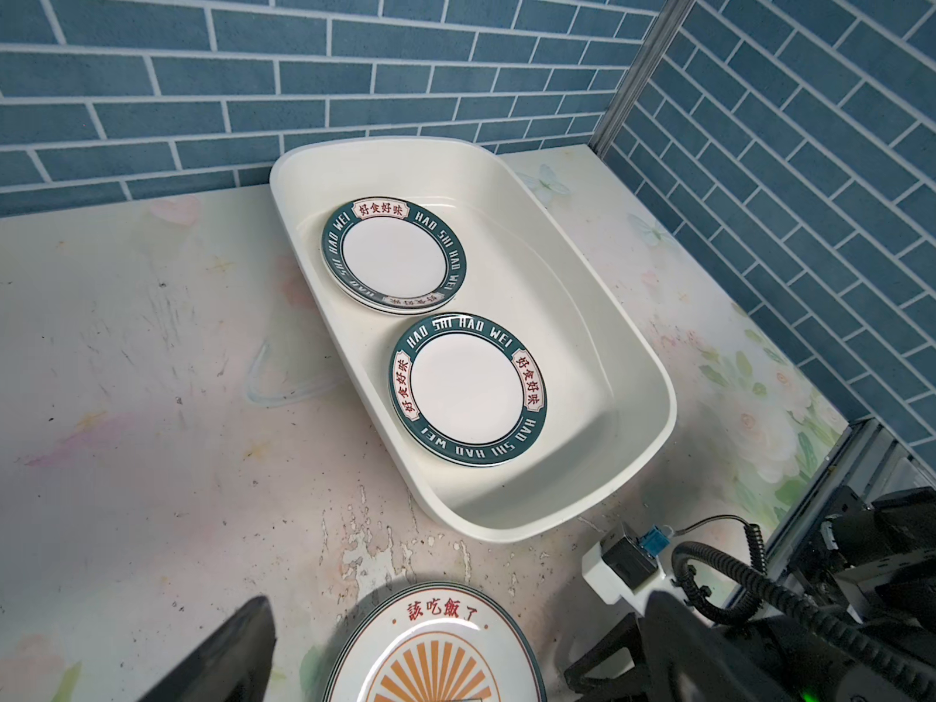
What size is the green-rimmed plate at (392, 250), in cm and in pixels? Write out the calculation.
Physical span: about 17.9 cm
Opposite edges: (326, 224), (460, 286)
Apparent span = sqrt((460 - 326)^2 + (286 - 224)^2) = 148 px
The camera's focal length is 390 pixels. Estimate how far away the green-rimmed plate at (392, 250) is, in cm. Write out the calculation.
Depth = focal length * physical span / apparent span = 390 * 17.9 / 148 = 47.2 cm
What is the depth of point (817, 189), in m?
0.650
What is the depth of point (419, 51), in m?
0.530
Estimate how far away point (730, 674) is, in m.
0.066
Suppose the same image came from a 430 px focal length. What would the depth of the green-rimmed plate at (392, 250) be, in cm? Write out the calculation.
Depth = focal length * physical span / apparent span = 430 * 17.9 / 148 = 52.0 cm
